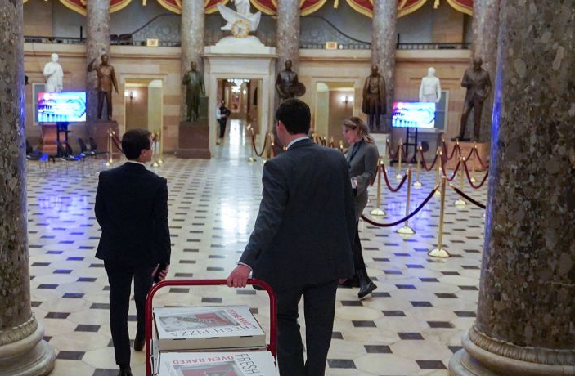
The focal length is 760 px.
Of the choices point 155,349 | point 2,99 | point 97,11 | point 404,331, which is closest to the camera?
point 155,349

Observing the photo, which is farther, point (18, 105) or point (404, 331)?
point (404, 331)

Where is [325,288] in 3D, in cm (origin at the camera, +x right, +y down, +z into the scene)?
(19, 51, 385)

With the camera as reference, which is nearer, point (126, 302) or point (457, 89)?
point (126, 302)

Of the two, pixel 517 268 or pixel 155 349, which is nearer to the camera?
pixel 155 349

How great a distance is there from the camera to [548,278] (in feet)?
14.5

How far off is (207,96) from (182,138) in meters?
1.41

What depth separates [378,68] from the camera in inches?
806

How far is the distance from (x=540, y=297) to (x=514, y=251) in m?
0.30

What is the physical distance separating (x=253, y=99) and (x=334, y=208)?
78.4 ft

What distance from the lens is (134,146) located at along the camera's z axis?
4.32 m

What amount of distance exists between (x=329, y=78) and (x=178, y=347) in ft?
65.3

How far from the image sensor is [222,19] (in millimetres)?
25580

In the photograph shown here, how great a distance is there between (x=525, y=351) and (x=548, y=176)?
1012 mm

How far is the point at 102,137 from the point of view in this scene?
20.3 m

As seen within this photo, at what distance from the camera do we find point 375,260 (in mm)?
8386

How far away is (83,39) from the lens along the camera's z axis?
23.3m

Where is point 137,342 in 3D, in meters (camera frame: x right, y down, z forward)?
(-1.02, 1.05, 5.12)

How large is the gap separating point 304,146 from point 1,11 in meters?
1.91

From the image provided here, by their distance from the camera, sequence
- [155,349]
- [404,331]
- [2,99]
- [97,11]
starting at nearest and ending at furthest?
[155,349], [2,99], [404,331], [97,11]

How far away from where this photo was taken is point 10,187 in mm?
4310

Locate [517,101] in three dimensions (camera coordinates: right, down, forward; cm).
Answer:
(127, -48, 438)

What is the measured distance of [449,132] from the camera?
72.3ft
